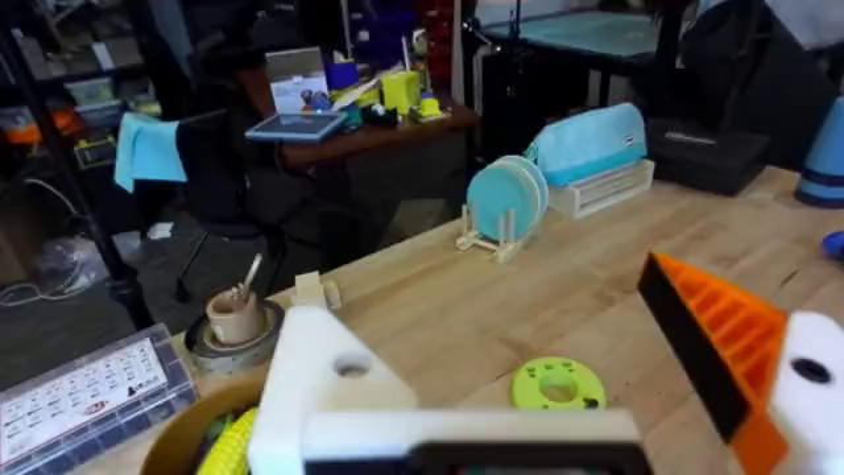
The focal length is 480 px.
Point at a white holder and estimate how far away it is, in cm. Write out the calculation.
Position in the image: (602, 190)
Edge pixels: (598, 174), (608, 206)
Size in the image = sqrt((608 - 598)^2 + (206 - 174)^2) = 34 px
True size ≈ 5.9 cm
Depth = focal length * true size / size in the image = 480 * 5.9 / 34 = 83.3 cm
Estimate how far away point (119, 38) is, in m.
3.412
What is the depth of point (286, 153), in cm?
155.9
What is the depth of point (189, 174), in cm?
170.7
